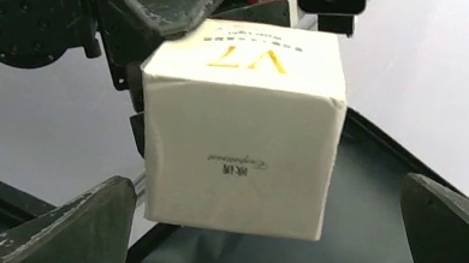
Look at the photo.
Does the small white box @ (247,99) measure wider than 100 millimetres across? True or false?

false

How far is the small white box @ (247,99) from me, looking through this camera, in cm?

12.8 centimetres

